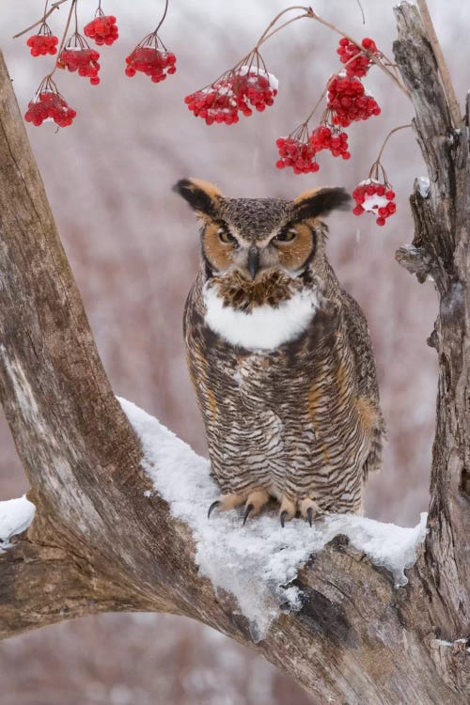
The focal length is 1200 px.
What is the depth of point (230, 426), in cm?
152.8
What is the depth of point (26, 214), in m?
1.370
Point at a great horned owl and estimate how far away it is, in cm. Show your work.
Location: (279, 356)
Edges: (248, 198), (310, 523)
Span in pixels = √((310 − 248)² + (523 − 198)²) = 331 px
Physical span ≈ 40.0 cm
Distance = focal length × physical span ÷ span in pixels = 1200 × 40.0 ÷ 331 = 145.0 cm
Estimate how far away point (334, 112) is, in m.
1.287
